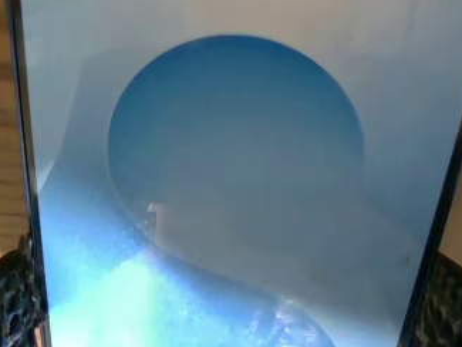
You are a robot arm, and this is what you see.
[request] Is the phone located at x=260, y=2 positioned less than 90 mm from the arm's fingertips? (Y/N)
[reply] Y.
